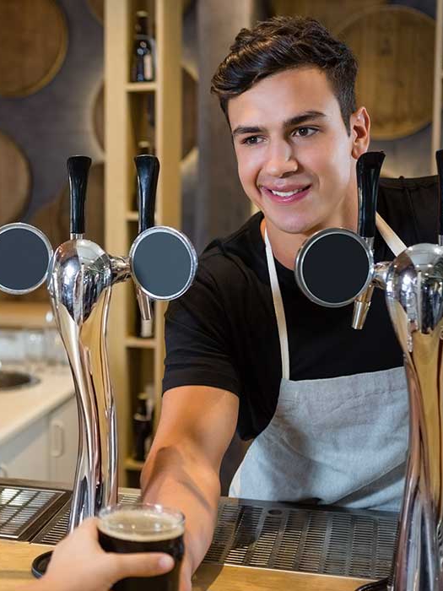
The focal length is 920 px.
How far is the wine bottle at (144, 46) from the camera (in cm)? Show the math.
Edge pixels: (142, 10), (142, 82)
Actual span ~ 30.3 cm
Apparent span = 82 - 10 = 72 px
Distance from the camera = focal length * actual span / apparent span = 920 * 30.3 / 72 = 387.2 cm
